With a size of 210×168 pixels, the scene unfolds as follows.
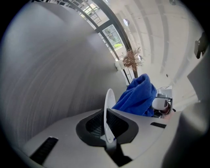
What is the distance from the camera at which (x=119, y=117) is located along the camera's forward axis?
0.069 m

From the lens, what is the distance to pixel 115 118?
74 millimetres

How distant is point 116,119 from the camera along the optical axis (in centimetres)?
7.2

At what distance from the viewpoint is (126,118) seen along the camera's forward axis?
6.3 centimetres

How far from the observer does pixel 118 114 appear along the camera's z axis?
0.077 metres

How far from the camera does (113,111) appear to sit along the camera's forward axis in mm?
86

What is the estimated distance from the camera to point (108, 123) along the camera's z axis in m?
0.089

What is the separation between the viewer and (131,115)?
68 millimetres

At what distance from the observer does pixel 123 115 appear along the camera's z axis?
71 mm
